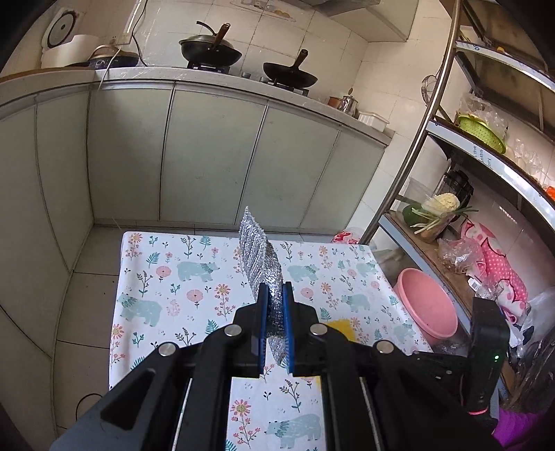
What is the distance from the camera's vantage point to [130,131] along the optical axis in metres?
0.636

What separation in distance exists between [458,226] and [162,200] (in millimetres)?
1359

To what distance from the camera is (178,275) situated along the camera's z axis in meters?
0.285

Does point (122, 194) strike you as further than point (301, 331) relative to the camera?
Yes

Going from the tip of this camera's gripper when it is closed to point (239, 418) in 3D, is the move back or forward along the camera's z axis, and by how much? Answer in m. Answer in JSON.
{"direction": "forward", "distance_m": 0.030}

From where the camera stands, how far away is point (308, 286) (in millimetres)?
353

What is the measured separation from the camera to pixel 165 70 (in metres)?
0.530

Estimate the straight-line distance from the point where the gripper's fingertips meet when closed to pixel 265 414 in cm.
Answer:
16.3

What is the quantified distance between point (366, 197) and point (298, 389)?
1.267 metres

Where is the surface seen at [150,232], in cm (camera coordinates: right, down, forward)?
(-20.8, -0.5, 31.1)

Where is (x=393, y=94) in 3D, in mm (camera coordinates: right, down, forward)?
(745, -897, 978)

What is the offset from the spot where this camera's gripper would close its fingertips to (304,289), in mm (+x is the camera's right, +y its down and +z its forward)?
(47, 53, 215)

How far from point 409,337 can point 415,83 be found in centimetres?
134.2

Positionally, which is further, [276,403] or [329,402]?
[276,403]

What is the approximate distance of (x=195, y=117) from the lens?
2.334 feet

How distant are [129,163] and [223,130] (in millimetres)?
435

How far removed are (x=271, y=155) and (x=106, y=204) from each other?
835 mm

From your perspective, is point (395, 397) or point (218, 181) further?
point (218, 181)

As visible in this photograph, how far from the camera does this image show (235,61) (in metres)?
0.810

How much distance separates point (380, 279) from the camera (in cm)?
42.3

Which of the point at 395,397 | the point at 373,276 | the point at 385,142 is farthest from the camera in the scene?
the point at 385,142

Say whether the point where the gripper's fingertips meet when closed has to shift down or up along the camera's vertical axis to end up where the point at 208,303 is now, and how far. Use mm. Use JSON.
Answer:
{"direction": "down", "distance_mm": 56}

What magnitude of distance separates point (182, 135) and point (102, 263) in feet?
2.150

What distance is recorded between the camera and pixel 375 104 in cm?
113.2

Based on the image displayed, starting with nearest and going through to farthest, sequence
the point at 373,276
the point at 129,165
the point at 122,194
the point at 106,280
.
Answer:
the point at 373,276
the point at 106,280
the point at 129,165
the point at 122,194

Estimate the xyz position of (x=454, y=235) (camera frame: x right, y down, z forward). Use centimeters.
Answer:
(79.8, -0.3, 70.9)

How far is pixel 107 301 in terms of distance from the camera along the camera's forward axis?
60.3 cm
